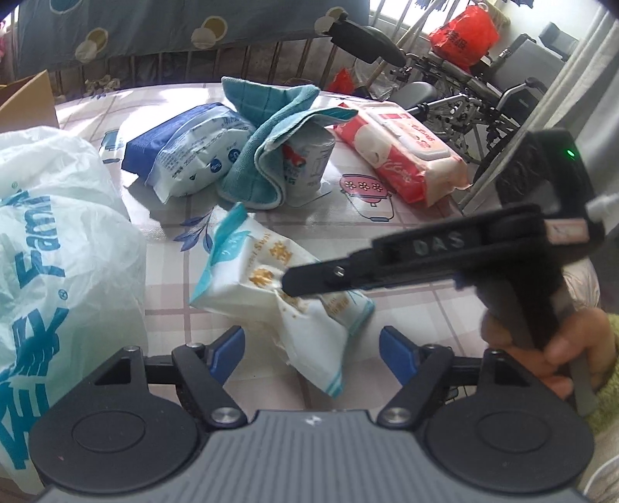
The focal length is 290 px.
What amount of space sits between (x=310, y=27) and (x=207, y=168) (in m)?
1.342

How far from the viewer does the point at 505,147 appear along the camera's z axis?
84.2cm

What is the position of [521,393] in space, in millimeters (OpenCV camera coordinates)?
(57, 35, 57)

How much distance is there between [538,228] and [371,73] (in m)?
1.504

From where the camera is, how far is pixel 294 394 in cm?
17.1

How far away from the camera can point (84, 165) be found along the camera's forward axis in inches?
4.57

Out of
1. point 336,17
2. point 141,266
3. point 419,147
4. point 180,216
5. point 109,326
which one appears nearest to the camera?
point 109,326

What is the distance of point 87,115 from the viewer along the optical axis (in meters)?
0.271

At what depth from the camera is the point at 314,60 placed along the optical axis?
1268mm

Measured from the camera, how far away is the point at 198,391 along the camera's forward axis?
0.069 meters

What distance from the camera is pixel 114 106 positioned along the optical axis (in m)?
0.293

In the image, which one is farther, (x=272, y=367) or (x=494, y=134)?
(x=494, y=134)

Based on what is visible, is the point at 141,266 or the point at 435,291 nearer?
the point at 141,266

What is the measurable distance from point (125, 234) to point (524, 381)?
17.9 centimetres

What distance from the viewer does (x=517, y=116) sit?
0.808 meters

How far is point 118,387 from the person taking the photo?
0.199ft

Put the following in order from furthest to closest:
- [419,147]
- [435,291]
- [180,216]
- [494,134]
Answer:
[494,134]
[419,147]
[435,291]
[180,216]

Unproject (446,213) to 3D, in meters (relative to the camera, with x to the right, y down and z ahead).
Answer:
(0.171, -0.065, 0.339)

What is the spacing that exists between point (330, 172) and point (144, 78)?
4.604 ft

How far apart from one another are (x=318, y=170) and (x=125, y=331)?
0.687 feet

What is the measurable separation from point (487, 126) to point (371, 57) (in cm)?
52.6

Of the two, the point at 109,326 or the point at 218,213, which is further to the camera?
the point at 218,213

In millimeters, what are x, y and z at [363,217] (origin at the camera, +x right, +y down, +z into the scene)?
(51, -46, 284)
